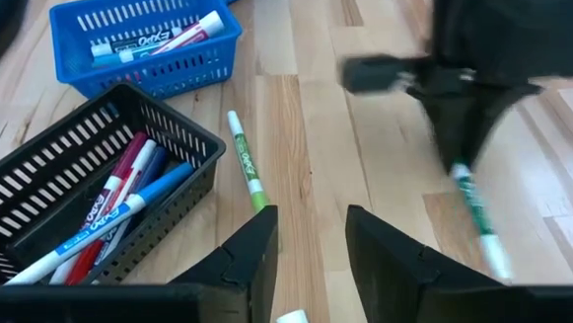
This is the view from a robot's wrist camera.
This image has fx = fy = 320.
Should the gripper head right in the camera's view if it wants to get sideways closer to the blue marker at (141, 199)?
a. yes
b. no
b

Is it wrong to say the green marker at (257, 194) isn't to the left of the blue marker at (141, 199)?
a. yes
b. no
b

